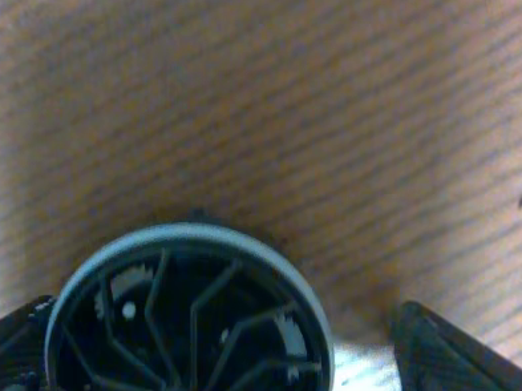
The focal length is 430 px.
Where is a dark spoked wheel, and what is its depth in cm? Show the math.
Pixel: (190, 333)
Edges: (51, 320), (324, 320)
Size in the image = 324 - 51 = 273 px
Real size ≈ 4.8 cm
Distance from the camera = focal length · real size / size in the image = 430 · 4.8 / 273 = 7.6 cm
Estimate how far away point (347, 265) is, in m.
0.097
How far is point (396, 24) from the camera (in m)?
0.090
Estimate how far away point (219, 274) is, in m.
0.075
